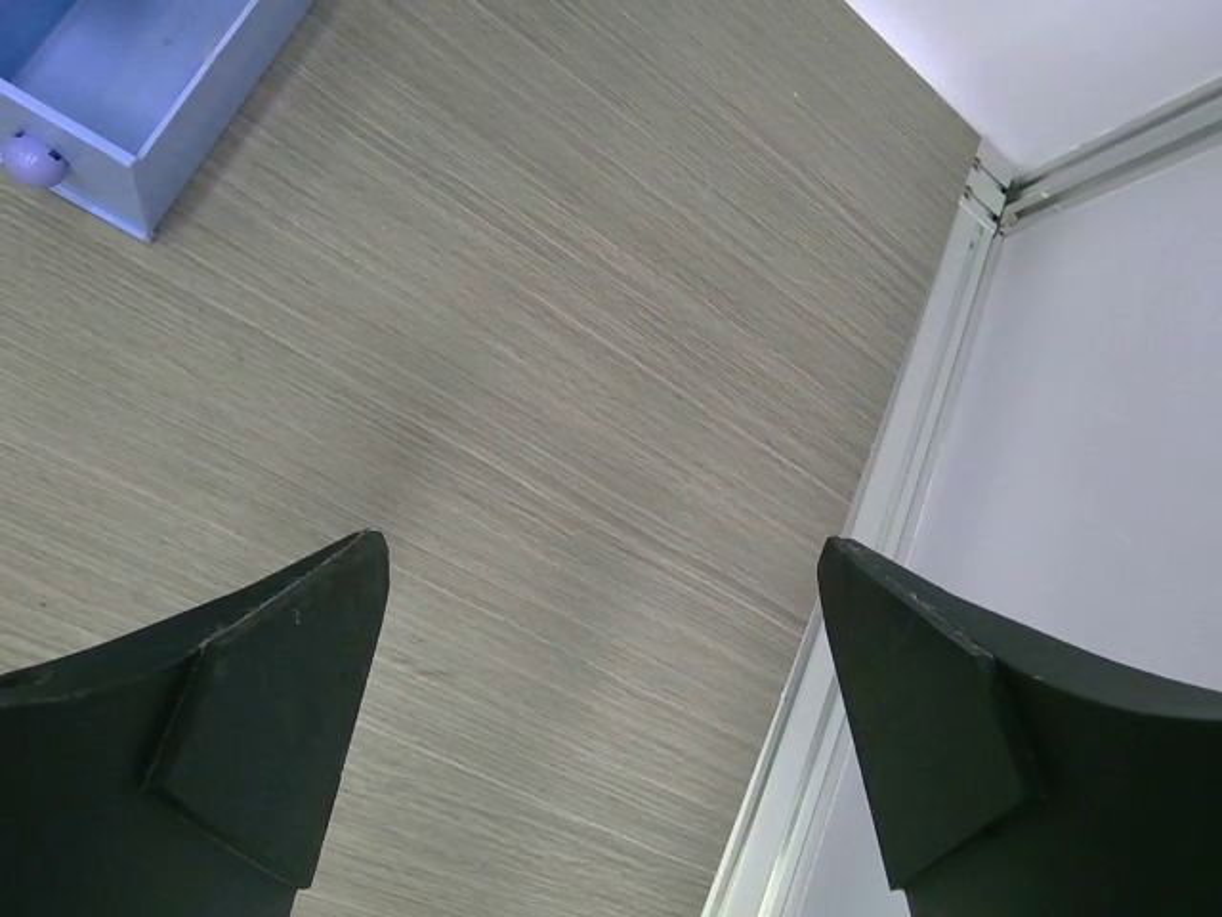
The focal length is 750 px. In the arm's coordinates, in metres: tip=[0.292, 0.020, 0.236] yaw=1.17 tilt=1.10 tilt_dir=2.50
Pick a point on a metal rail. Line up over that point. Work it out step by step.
Metal rail: at (898, 478)
Where the gripper would land: (403, 568)
Error right in the image ≈ 0.335 m
Error up in the image ≈ 0.069 m
Image right, in the arm's axes = (cos(yaw), sin(yaw)) = (cos(1.17), sin(1.17)) = (0.390, 0.921)
Image up, in the arm's axes = (-sin(yaw), cos(yaw)) = (-0.921, 0.390)
Move = error right × image right + error up × image up = 0.335 × (0.390, 0.921) + 0.069 × (-0.921, 0.390) = (0.067, 0.335) m
Goal = tip + move = (0.292, 0.020) + (0.067, 0.335) = (0.359, 0.355) m
Length of the move = √(0.067² + 0.335²) = 0.342 m
Already lined up (within 0.02 m)? 0.342 ≥ 0.02, so no
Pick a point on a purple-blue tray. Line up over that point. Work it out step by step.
Purple-blue tray: at (115, 77)
Where the gripper would land: (403, 568)
Error right in the image ≈ -0.135 m
Error up in the image ≈ 0.204 m
Image right, in the arm's axes = (cos(yaw), sin(yaw)) = (cos(1.17), sin(1.17)) = (0.390, 0.921)
Image up, in the arm's axes = (-sin(yaw), cos(yaw)) = (-0.921, 0.390)
Move = error right × image right + error up × image up = -0.135 × (0.390, 0.921) + 0.204 × (-0.921, 0.390) = (-0.241, -0.045) m
Goal = tip + move = (0.292, 0.020) + (-0.241, -0.045) = (0.051, -0.025) m
Length of the move = √((-0.241)² + (-0.045)²) = 0.245 m
Already lined up (within 0.02 m)? 0.245 ≥ 0.02, so no
